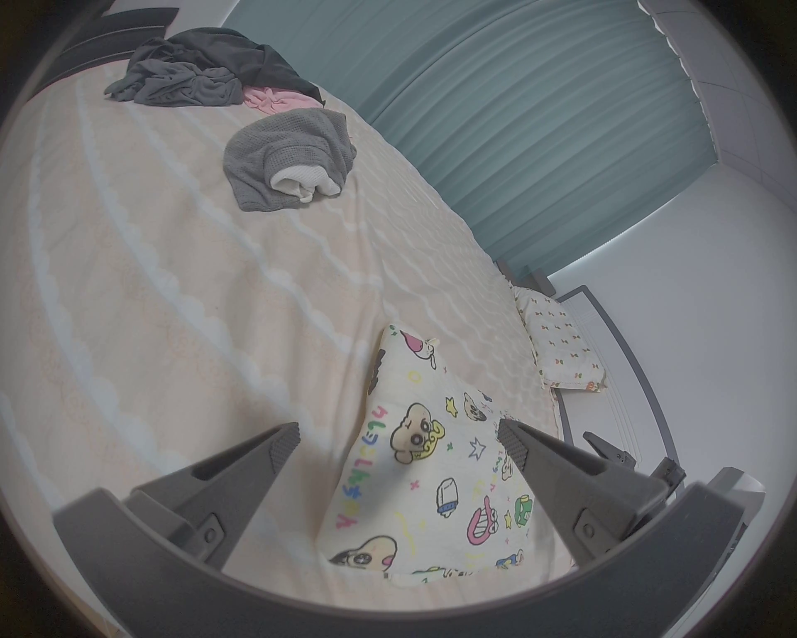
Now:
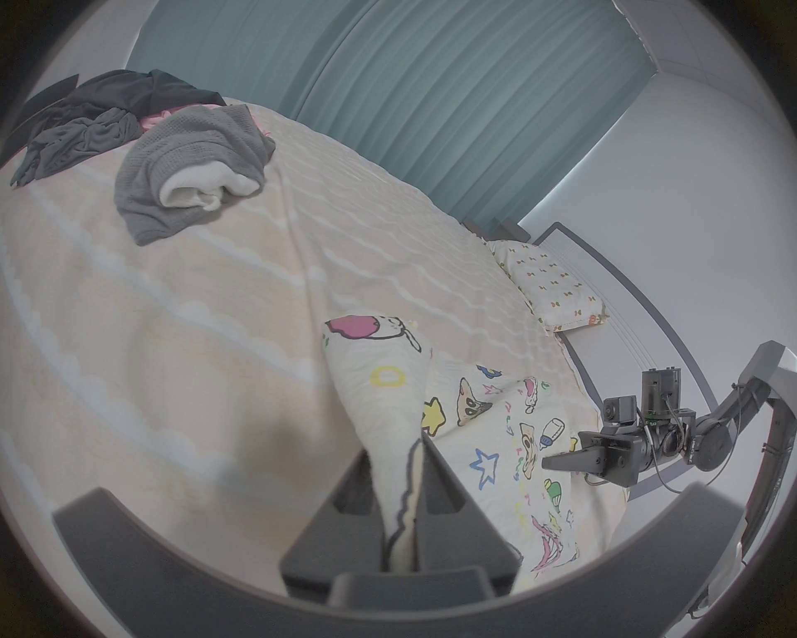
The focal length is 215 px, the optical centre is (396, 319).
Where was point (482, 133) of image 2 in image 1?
[537, 184]
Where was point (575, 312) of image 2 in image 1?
[575, 374]
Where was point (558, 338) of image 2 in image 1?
[553, 394]
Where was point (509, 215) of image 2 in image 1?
[541, 266]
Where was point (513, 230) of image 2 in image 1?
[541, 282]
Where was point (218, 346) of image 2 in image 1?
[297, 309]
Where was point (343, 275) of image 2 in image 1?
[389, 285]
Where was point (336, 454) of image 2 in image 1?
[358, 408]
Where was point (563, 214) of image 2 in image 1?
[592, 280]
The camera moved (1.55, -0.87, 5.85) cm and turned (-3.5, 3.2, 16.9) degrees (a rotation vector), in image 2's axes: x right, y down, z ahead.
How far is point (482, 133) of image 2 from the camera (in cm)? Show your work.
In image 1: (537, 184)
Lens distortion: too large to triangulate
Estimated depth: about 102.1 cm
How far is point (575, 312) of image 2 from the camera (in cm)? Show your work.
In image 1: (575, 374)
Lens distortion: too large to triangulate
Estimated depth: about 75.9 cm
